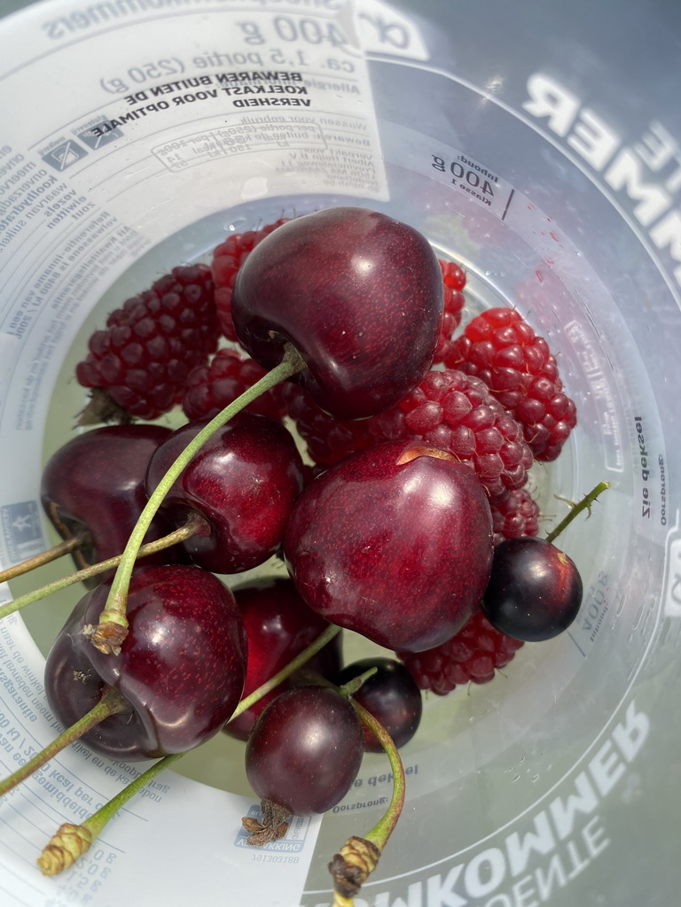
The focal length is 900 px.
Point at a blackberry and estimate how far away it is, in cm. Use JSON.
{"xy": [150, 347], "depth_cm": 13.0}
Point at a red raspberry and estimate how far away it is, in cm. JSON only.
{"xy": [430, 425], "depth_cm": 11.6}
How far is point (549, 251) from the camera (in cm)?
13.1
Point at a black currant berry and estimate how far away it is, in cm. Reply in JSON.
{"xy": [532, 590], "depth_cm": 11.3}
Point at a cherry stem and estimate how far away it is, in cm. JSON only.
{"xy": [123, 572], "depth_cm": 9.8}
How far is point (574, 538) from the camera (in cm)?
13.9
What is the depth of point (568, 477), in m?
0.144
